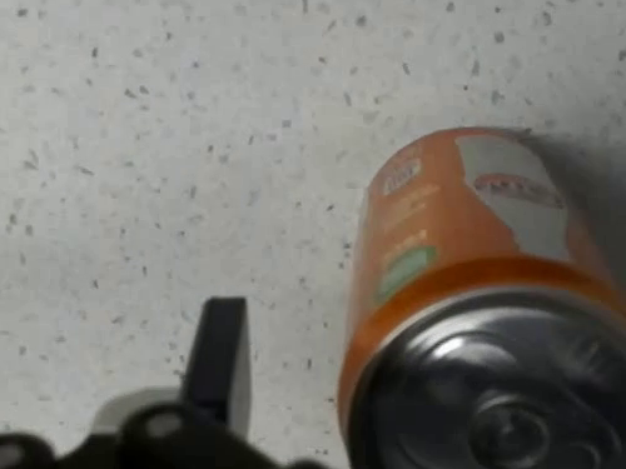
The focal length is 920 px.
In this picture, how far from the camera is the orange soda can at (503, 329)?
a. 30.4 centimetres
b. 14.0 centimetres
b

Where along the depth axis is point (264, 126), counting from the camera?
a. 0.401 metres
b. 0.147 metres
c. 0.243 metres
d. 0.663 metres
c

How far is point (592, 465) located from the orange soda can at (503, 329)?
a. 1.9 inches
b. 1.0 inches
b

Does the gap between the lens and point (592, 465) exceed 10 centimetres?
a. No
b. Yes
b

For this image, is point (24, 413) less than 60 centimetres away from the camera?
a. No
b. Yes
b

